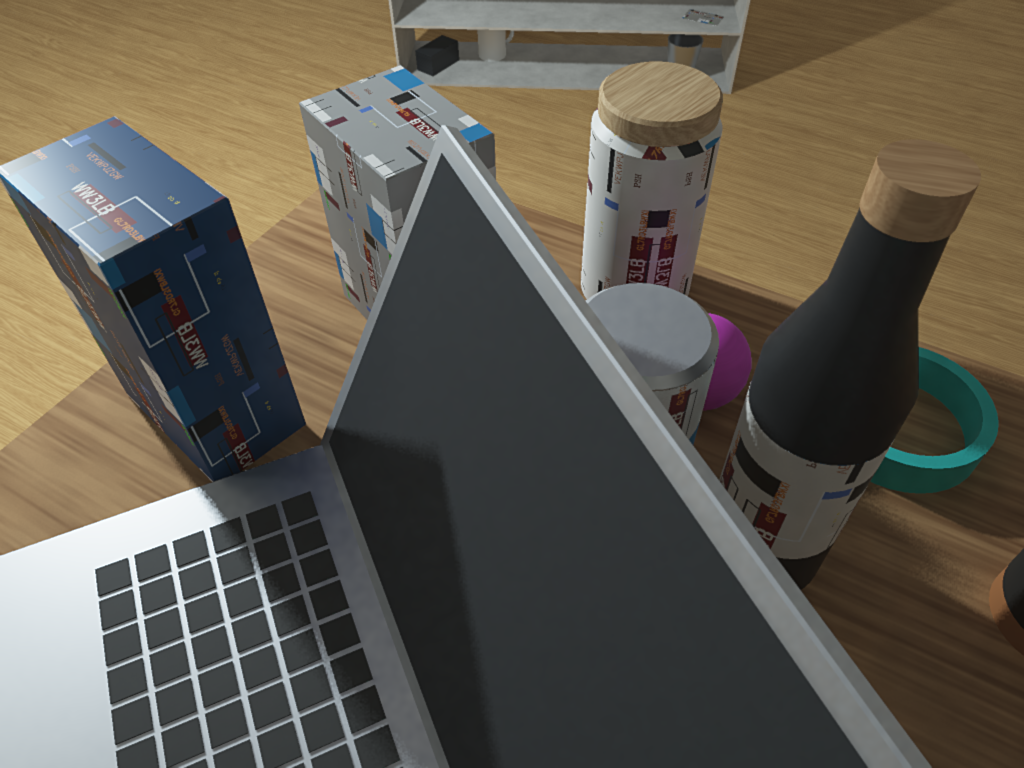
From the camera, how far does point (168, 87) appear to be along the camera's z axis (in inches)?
79.07

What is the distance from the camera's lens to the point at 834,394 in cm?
29.0

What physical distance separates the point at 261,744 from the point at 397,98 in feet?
1.082

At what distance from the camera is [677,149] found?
0.426m

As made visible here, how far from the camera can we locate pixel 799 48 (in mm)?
2089

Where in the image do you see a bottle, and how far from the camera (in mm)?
[846,360], 282 mm

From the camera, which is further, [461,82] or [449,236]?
[461,82]

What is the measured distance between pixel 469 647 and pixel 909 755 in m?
0.179

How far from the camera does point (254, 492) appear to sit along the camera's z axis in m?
0.430

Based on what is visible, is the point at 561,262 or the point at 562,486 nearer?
the point at 562,486

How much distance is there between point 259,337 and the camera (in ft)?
1.342

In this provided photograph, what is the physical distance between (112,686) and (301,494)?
123 millimetres

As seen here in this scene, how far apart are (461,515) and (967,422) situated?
0.315 m

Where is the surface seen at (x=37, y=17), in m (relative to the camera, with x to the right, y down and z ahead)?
(-1.355, -1.047, 2.276)

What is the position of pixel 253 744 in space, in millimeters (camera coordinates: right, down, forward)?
(-112, 156, 346)

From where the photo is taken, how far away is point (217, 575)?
1.307ft

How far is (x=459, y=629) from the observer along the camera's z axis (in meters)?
0.324

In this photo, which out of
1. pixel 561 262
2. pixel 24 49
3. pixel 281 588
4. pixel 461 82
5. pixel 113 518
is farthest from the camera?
pixel 24 49
